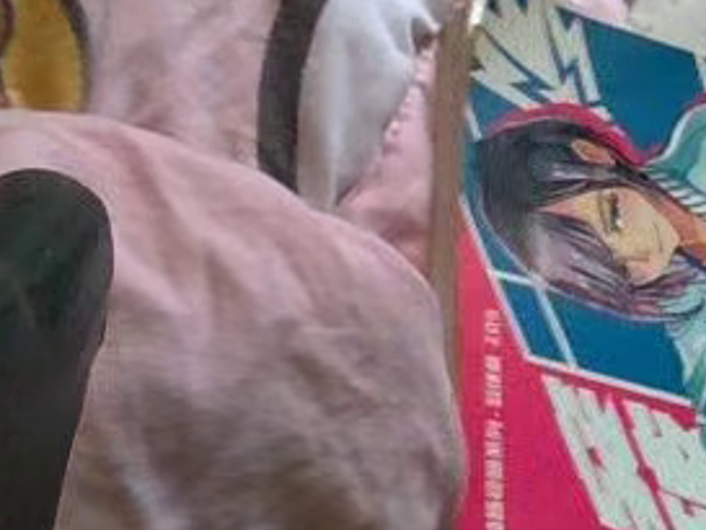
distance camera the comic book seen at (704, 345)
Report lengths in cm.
23.3 cm
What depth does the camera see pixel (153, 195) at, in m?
0.160 m
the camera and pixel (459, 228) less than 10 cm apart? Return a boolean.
false
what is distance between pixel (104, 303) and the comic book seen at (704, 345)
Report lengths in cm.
16.8 cm
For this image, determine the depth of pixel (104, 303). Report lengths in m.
0.103 m
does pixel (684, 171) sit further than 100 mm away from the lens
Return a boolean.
true
